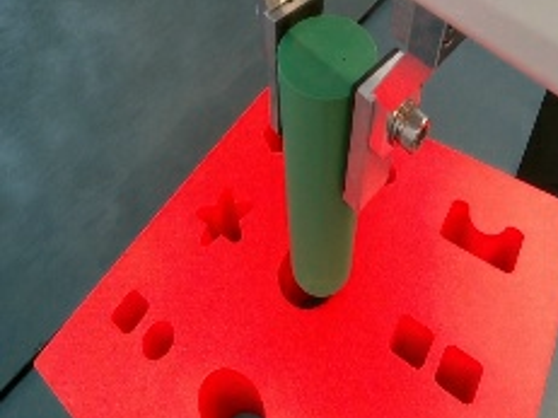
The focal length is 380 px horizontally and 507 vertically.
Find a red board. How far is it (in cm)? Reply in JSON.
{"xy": [242, 312], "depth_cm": 21.0}
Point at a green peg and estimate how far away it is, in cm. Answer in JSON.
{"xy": [320, 167], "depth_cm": 12.9}
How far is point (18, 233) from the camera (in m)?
0.258
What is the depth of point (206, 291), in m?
0.219
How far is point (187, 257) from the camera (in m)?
0.232
